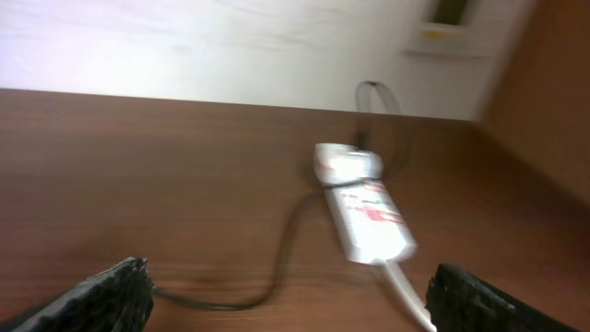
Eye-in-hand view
Estimate depth: pixel 486,269. Report lengths in cm.
Answer: 32.9
What's the difference between how far pixel 161,240 is and how far pixel 505,315 is from the camera in cm?
Answer: 24.0
Which one is closer up, pixel 365,138 or pixel 194,286?
Answer: pixel 194,286
Find the depth of pixel 22,237. Report lengths in cm.
Answer: 28.5
How far is pixel 487,142 from me, looking through this camera in cm?
Answer: 62.4
